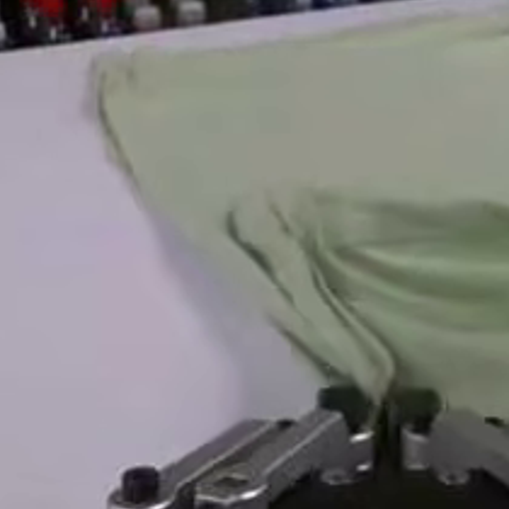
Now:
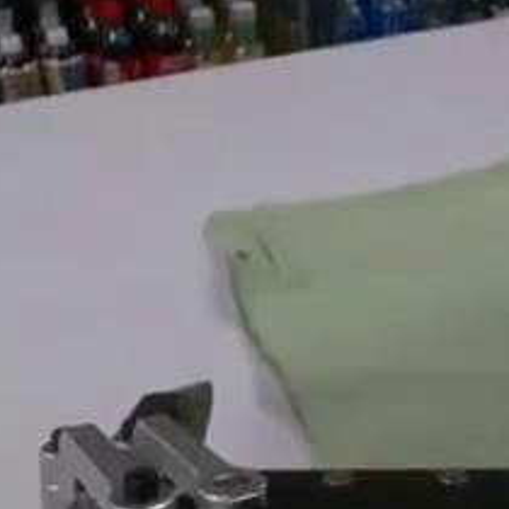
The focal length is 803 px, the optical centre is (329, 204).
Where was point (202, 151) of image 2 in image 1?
[66, 122]
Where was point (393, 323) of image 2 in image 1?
[239, 307]
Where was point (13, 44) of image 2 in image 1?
out of view
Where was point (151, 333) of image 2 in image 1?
out of view
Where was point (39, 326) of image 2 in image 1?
out of view
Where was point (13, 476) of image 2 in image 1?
out of view
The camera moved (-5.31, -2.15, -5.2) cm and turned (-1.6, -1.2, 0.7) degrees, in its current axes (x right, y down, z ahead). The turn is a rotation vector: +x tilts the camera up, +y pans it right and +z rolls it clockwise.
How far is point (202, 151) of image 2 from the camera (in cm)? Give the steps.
Same point in image 1: (66, 122)
Lens distortion: small
With the camera's turn undone = (66, 122) rotated by (1.6, 1.2, -0.7) degrees = (83, 103)
Shift in x = 83 - 202 = -119 px
Pixels from centre = 83 - 329 = -246 px
Depth = (focal length * move right - pixels from centre * move ahead) / shift = (803 * (-5.31) - (-246) * (-5.2)) / (-119) = (-4263.93 - 1279.2) / (-119) = -5543.13 / (-119) = 46.6 cm
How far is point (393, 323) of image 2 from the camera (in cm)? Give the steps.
Same point in image 1: (239, 307)
Lens distortion: small
With the camera's turn undone = (239, 307) rotated by (1.6, 1.2, -0.7) degrees = (257, 285)
Shift in x = 257 - 393 = -136 px
Pixels from centre = 257 - 329 = -72 px
Depth = (focal length * move right - pixels from centre * move ahead) / shift = (803 * (-5.31) - (-72) * (-5.2)) / (-136) = (-4263.93 - 374.4) / (-136) = -4638.33 / (-136) = 34.1 cm
